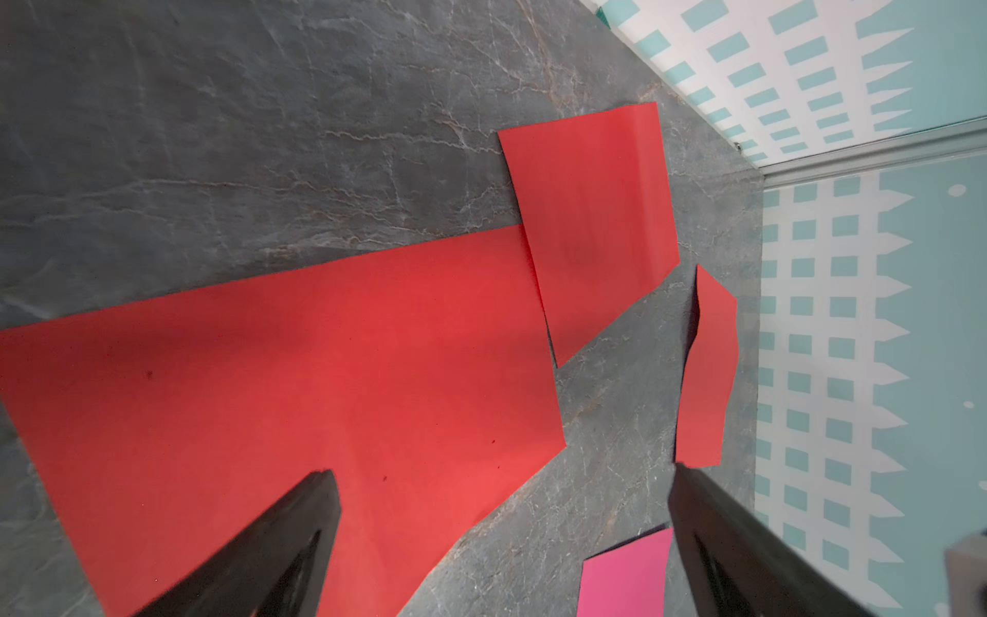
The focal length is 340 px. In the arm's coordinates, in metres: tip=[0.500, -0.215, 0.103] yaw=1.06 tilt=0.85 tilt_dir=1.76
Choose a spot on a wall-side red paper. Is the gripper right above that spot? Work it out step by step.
Wall-side red paper: pixel (371, 367)
Where the gripper would land: (379, 423)
Offset right in the picture ≈ -0.004 m
Offset up in the picture ≈ 0.024 m
Picture right, in the arm's axes = (cos(yaw), sin(yaw)) = (cos(1.06), sin(1.06)) = (0.489, 0.872)
Picture up, in the arm's axes = (-sin(yaw), cos(yaw)) = (-0.872, 0.489)
Move = offset right × picture right + offset up × picture up = -0.004 × (0.489, 0.872) + 0.024 × (-0.872, 0.489) = (-0.023, 0.008) m
Target = tip + move = (0.500, -0.215) + (-0.023, 0.008) = (0.477, -0.207) m
Length of the move = √((-0.023)² + 0.008²) = 0.024 m
Lined up (within 0.02 m)? 0.024 ≥ 0.02, so no
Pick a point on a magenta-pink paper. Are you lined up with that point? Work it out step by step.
Magenta-pink paper: pixel (622, 585)
Where the gripper would land: (379, 423)
Offset right in the picture ≈ 0.214 m
Offset up in the picture ≈ -0.171 m
Picture right, in the arm's axes = (cos(yaw), sin(yaw)) = (cos(1.06), sin(1.06)) = (0.489, 0.872)
Picture up, in the arm's axes = (-sin(yaw), cos(yaw)) = (-0.872, 0.489)
Move = offset right × picture right + offset up × picture up = 0.214 × (0.489, 0.872) + (-0.171) × (-0.872, 0.489) = (0.254, 0.103) m
Target = tip + move = (0.500, -0.215) + (0.254, 0.103) = (0.754, -0.112) m
Length of the move = √(0.254² + 0.103²) = 0.274 m
Lined up (within 0.02 m)? 0.274 ≥ 0.02, so no
